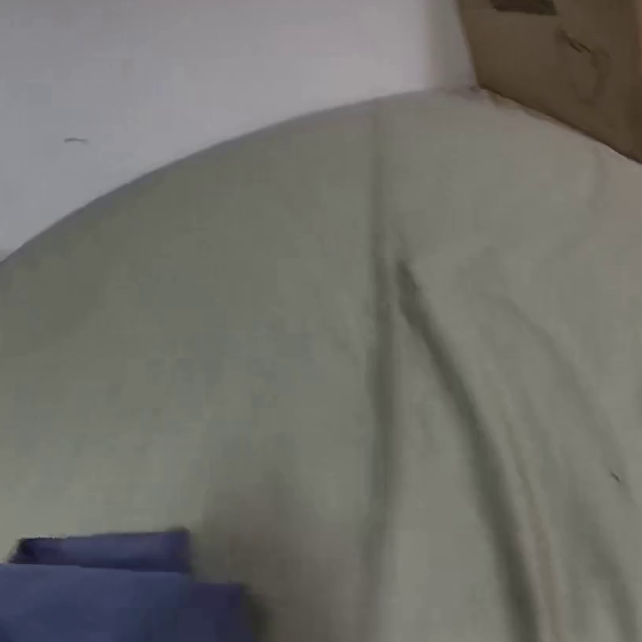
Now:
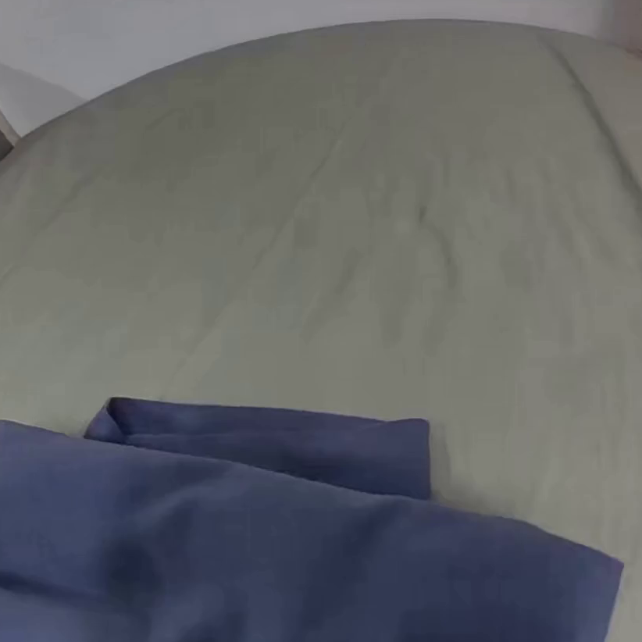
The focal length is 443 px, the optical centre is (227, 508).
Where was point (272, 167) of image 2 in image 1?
[125, 333]
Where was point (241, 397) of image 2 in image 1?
[94, 521]
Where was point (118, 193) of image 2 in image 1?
[28, 363]
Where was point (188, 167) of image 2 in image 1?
[73, 337]
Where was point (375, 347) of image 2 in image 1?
[167, 473]
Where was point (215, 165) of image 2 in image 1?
[90, 335]
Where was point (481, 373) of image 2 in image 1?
[226, 476]
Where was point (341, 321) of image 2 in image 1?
[150, 459]
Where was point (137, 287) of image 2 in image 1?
[39, 449]
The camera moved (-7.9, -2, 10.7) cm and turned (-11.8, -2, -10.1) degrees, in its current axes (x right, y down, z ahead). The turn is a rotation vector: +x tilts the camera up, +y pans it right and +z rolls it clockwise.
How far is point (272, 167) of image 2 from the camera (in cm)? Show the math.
In image 1: (125, 333)
Lens distortion: too large to triangulate
Depth ≈ 25.6 cm
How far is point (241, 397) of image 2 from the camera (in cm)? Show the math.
In image 1: (94, 521)
Lens distortion: small
Corrected for the turn = (94, 521) rotated by (11.8, 2, 10.1) degrees = (116, 407)
Shift in x = 116 − 241 = -125 px
Pixels from centre = 116 − 227 = -111 px
Depth = (focal length × move right − pixels from centre × move ahead) ÷ shift = (443 × (-7.9) − (-111) × 10.7) ÷ (-125) = (-3499.7 − (-1187.7)) ÷ (-125) = -2312 ÷ (-125) = 18.5 cm
